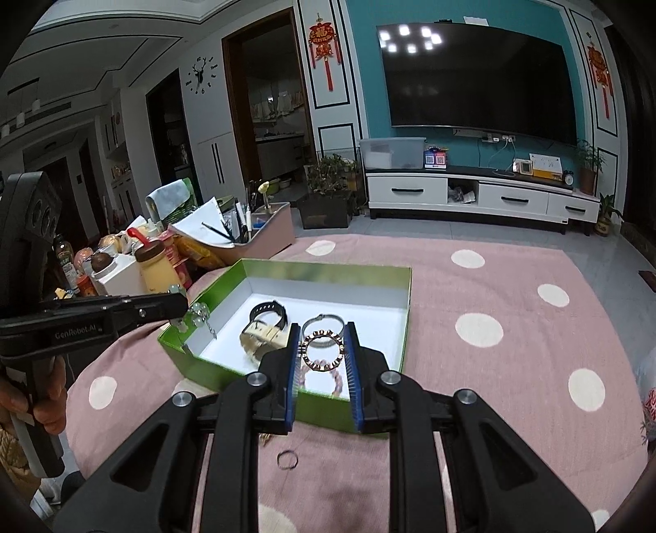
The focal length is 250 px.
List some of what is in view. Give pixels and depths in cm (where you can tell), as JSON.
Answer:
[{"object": "box", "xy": [328, 268], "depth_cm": 36.4}, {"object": "small ring", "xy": [287, 458]}, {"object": "pink dotted tabletop", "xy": [533, 328], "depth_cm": 26.2}, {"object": "beaded bracelet", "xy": [323, 349]}]

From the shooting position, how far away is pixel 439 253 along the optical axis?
482mm

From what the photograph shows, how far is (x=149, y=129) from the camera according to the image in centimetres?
264.1

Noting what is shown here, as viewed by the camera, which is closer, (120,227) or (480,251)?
(480,251)

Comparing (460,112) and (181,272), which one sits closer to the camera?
(181,272)

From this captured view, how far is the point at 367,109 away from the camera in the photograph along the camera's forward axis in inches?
69.87

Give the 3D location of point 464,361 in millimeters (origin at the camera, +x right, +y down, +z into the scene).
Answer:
(169, 114, 256)

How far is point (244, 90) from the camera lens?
222.0 cm

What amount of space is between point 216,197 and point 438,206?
2.497 meters

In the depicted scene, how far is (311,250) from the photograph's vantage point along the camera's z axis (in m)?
0.567

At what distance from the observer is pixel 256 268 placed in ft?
1.347

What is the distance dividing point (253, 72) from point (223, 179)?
2488 mm

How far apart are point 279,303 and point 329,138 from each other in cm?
199.3

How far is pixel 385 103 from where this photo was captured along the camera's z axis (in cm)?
169.4

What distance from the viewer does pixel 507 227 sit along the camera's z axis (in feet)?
5.035

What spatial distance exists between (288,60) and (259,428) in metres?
4.673

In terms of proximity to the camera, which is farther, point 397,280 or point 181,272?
point 181,272

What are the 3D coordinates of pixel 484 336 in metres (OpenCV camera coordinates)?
(0.215, 0.093, 0.279)
